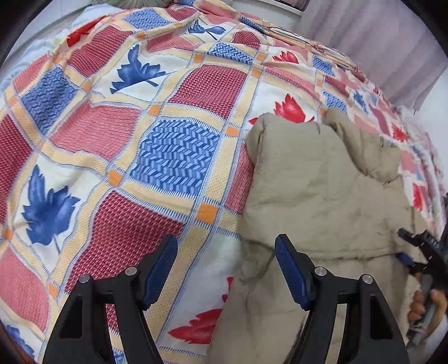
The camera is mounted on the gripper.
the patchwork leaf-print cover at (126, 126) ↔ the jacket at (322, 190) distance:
10 inches.
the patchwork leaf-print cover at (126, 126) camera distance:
8 inches.
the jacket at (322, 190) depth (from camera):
7 inches.
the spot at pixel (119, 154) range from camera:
7 inches.
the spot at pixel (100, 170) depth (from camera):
7 inches.
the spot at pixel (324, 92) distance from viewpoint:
14 inches.
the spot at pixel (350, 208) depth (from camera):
7 inches.
